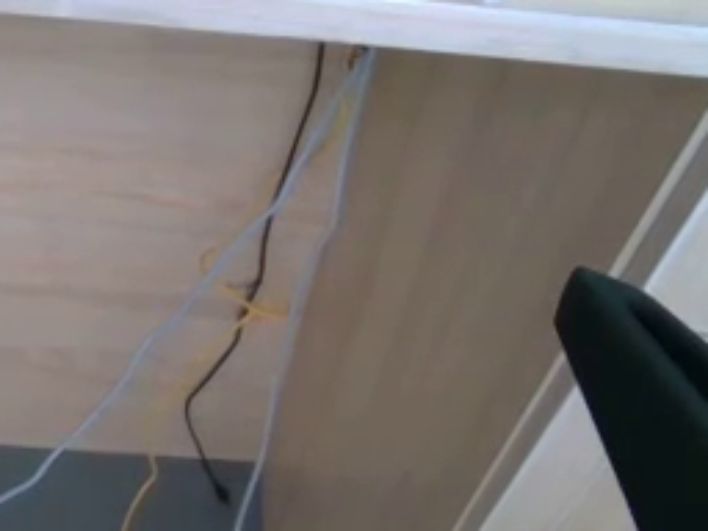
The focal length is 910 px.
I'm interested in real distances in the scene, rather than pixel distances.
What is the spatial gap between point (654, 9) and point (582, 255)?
0.165 m

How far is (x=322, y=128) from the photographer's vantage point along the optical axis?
943mm

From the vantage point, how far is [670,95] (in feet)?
1.497

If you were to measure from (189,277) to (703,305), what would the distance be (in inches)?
27.40

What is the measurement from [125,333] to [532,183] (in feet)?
2.244

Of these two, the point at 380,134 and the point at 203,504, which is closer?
the point at 380,134

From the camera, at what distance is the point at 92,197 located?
0.991 m

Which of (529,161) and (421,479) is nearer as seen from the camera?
(529,161)

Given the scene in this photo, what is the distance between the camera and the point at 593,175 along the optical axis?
1.676 ft

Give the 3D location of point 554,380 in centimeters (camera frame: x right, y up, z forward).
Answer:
(10.5, -6.4, 53.1)

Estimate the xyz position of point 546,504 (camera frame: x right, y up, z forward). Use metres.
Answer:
(0.113, -0.146, 0.590)

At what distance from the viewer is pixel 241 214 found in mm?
1030

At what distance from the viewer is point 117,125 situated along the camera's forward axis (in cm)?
93.7

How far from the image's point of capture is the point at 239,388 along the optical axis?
121.8 cm

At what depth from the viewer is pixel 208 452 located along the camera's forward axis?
1297 millimetres

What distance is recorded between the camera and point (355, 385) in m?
0.887

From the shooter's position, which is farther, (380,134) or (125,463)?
(125,463)

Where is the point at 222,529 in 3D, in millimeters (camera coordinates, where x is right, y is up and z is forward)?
(-175, -361, 1239)

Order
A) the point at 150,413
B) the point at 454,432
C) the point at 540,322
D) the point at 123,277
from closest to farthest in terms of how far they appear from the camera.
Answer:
the point at 540,322, the point at 454,432, the point at 123,277, the point at 150,413

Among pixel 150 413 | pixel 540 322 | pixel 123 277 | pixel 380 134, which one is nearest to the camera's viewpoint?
pixel 540 322

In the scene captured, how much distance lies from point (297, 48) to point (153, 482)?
0.656 m

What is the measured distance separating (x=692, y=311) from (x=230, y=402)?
0.831 m

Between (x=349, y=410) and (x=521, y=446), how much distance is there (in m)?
0.357
